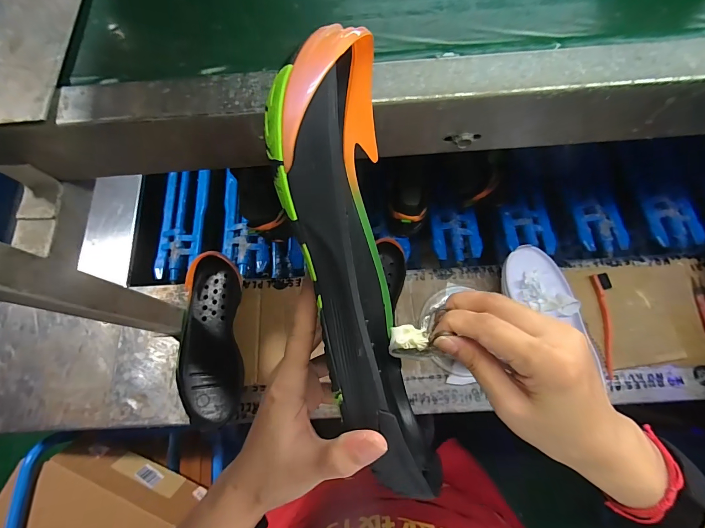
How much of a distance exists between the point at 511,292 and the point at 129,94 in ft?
1.740

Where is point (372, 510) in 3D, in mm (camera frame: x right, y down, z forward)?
(22, 268, 373)

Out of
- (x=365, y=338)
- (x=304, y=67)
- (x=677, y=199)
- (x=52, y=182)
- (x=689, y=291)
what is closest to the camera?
(x=304, y=67)

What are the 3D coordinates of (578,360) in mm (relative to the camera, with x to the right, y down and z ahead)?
(126, 54, 191)

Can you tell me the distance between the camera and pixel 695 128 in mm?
324

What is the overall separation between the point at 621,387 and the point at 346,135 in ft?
1.971

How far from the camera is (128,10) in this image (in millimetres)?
307

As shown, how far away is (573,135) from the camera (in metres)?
0.329

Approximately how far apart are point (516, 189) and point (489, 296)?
0.528 meters

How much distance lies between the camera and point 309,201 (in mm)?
172

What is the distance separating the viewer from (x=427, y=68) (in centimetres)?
27.7

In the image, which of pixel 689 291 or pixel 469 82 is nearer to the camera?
pixel 469 82

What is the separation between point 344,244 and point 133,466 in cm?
80.7

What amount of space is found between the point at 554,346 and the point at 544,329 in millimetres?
14

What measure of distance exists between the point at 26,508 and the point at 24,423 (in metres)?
0.208

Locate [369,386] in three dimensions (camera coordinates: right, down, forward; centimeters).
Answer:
(0.9, 6.5, 18.3)

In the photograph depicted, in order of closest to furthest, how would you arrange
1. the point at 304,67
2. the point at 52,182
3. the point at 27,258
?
the point at 304,67, the point at 27,258, the point at 52,182

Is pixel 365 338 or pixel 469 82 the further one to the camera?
pixel 469 82

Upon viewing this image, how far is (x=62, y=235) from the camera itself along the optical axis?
348 mm

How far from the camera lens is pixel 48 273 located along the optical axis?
0.331m

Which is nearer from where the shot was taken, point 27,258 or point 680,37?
point 680,37

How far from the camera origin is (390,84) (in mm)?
274

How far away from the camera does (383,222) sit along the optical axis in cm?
65.3
